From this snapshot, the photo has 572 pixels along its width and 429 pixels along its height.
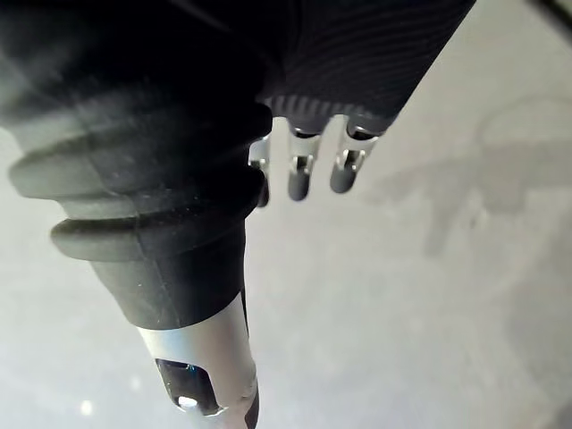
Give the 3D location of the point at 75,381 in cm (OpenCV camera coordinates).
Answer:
(-21.2, 16.2, 27.7)

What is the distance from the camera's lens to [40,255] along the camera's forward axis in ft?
0.981

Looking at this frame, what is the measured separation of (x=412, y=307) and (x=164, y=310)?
33.4cm

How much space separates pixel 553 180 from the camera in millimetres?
383

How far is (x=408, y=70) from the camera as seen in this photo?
7.6cm

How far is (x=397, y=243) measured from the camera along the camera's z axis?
34.4cm

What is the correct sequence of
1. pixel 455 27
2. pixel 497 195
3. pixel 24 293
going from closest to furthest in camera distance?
pixel 455 27, pixel 24 293, pixel 497 195

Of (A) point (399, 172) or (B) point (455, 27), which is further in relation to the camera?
(A) point (399, 172)

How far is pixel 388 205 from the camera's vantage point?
35.4 centimetres

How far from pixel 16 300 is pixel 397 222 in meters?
0.452

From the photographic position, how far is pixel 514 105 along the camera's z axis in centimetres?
40.3

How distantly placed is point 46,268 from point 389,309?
1.302 feet

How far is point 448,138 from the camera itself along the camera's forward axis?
38.2cm

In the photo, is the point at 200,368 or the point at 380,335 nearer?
the point at 200,368

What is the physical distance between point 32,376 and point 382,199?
0.445 metres

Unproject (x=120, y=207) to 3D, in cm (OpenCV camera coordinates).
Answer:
(-3.2, -0.3, 5.3)

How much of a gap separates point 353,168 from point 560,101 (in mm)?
496

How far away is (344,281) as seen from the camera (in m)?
0.328

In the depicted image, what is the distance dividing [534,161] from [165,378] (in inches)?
20.71

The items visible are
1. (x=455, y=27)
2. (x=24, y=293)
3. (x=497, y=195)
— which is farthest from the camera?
(x=497, y=195)

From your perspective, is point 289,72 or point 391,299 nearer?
point 289,72

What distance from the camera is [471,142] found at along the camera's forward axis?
38.3 centimetres

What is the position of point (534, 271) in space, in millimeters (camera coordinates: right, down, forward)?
(337, 61, 352)
